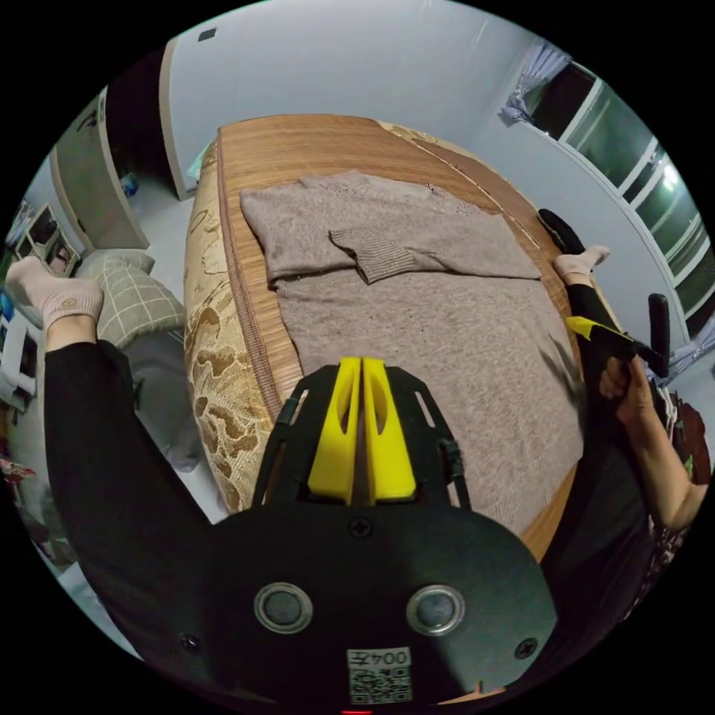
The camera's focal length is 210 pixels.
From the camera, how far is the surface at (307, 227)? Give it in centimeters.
about 26.1 centimeters
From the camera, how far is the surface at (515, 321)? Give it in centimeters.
about 31.5 centimeters
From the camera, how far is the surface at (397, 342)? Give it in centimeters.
about 23.4 centimeters
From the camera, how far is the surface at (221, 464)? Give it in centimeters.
about 17.6 centimeters
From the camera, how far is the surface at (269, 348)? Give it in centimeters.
about 20.1 centimeters
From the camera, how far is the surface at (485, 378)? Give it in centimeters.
about 25.1 centimeters
